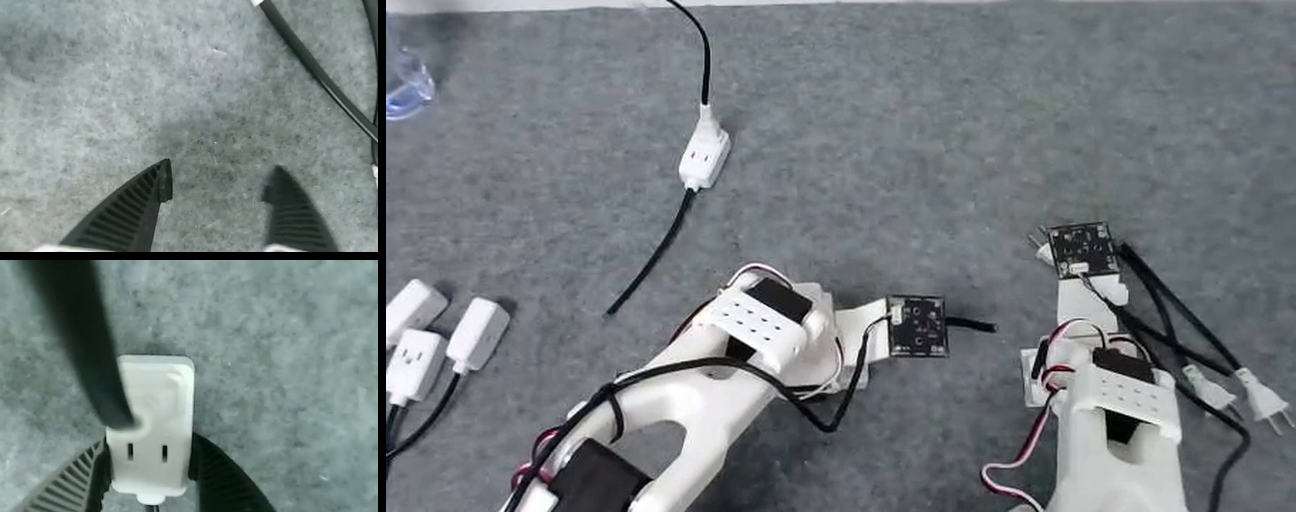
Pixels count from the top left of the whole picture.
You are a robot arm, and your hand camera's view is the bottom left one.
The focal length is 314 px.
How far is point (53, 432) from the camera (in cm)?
12.9
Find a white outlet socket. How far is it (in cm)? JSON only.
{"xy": [150, 407], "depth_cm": 10.7}
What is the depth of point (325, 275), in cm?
9.8
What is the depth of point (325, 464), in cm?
12.6
